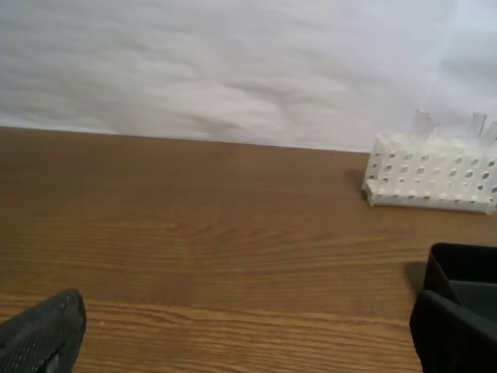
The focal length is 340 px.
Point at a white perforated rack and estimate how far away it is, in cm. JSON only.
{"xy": [435, 172], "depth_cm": 45.1}
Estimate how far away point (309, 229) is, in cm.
42.2
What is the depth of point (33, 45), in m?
0.567
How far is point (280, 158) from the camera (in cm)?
60.1
